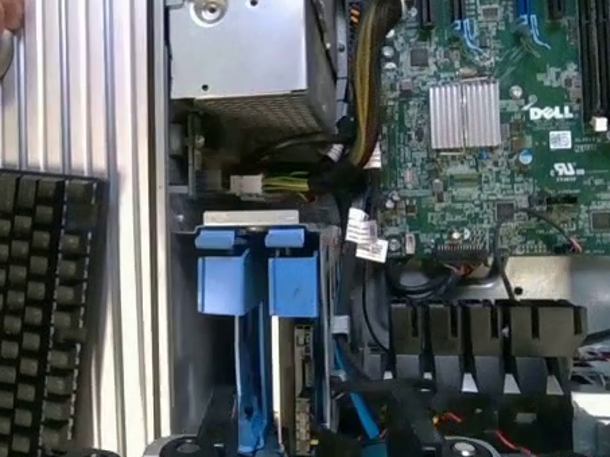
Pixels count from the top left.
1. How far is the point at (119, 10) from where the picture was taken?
407 millimeters from the camera.
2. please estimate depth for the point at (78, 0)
Close to 411 millimeters.
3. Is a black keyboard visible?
Yes.
